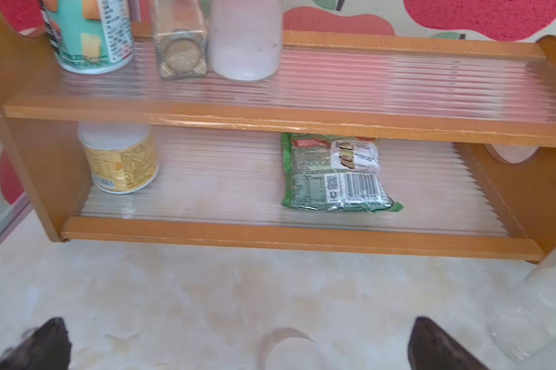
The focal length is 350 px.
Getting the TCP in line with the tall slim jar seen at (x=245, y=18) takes 0.1 inches to the right and 1.8 inches up.
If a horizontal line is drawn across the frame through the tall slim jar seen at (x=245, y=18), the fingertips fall below it.
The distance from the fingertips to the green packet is 11.9 inches.
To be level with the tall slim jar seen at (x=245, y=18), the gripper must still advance 8.2 inches.
